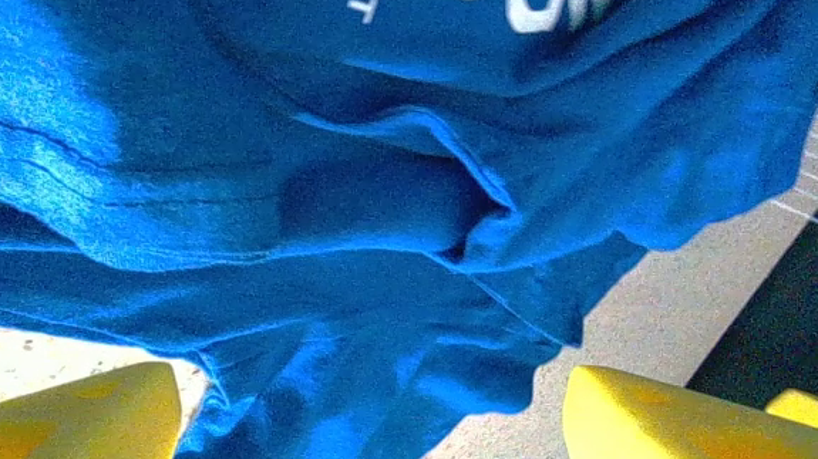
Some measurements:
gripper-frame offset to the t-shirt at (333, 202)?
The fingertips need to go 1.0 cm to the left, 0.6 cm up and 5.6 cm forward.
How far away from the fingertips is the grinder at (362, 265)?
I can't find the grinder in this picture.
